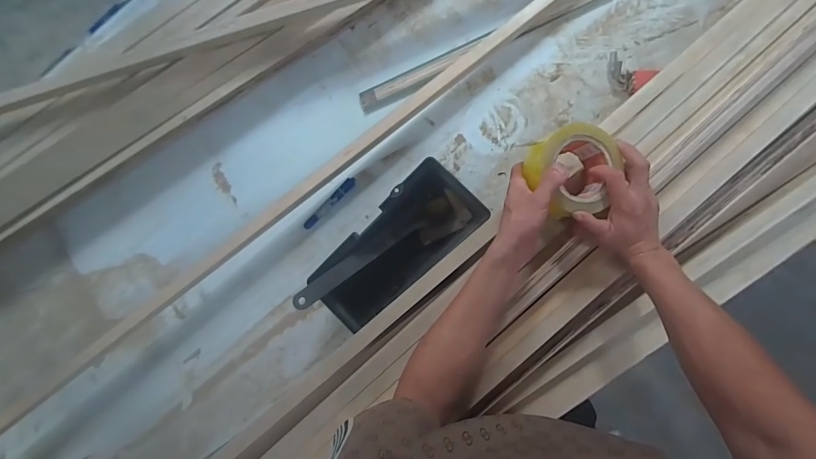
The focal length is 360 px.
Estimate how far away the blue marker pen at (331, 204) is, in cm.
72.2
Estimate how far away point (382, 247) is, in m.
0.588
